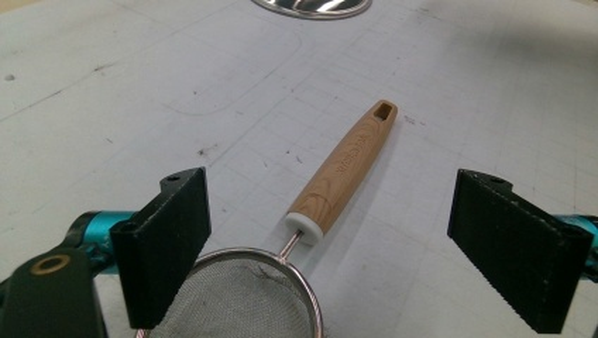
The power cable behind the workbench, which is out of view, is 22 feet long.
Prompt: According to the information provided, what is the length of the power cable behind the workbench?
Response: The power cable behind the workbench is 22 feet long.

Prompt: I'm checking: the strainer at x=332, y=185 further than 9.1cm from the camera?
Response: Yes

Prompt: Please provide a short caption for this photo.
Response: Wood-look handled strainer between gripper fingers

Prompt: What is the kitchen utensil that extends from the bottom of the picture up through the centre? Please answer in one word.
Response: Strainer

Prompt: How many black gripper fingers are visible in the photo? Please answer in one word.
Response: Two

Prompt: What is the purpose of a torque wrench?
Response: A torque wrench is used to tighten a fastener to a specified torque.

